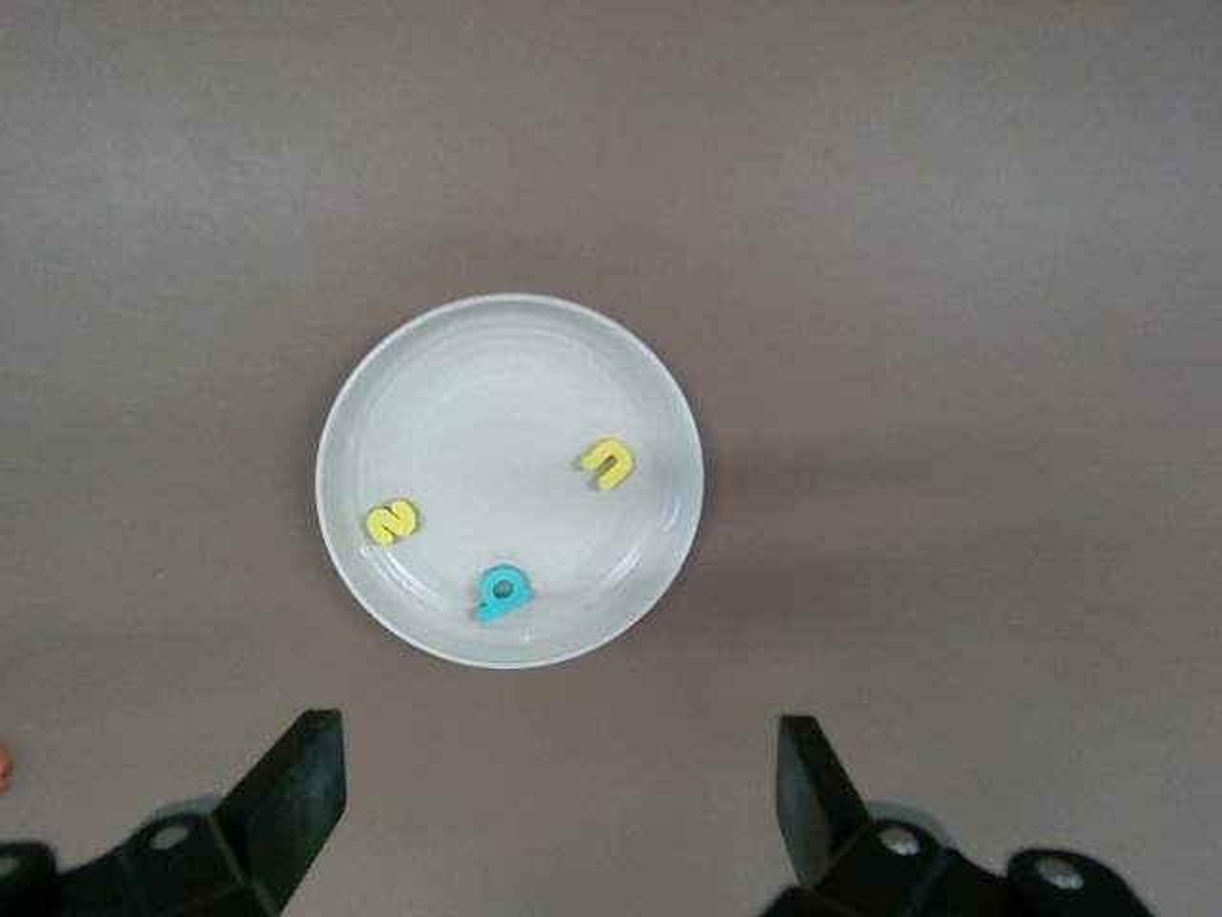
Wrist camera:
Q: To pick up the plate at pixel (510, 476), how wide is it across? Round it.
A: 20 cm or so.
